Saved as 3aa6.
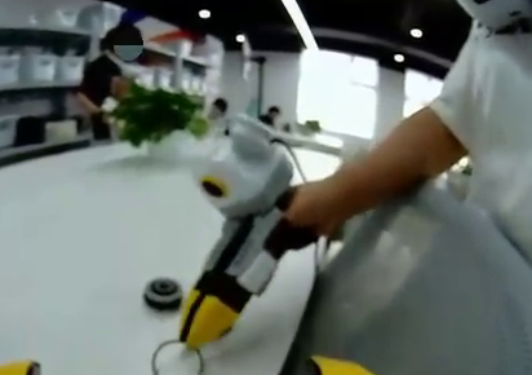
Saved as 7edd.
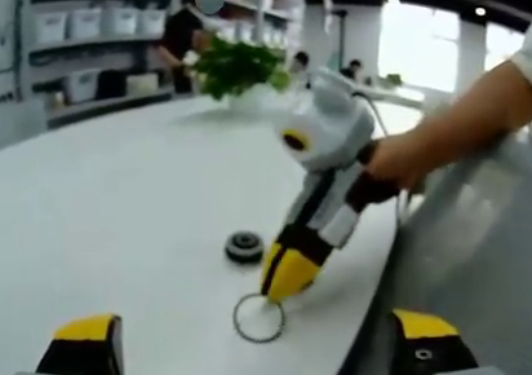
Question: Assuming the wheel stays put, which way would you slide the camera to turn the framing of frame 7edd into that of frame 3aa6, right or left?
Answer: right

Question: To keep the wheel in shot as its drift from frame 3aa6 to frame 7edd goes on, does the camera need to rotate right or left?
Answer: right

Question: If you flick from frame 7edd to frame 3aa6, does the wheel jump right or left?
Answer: left

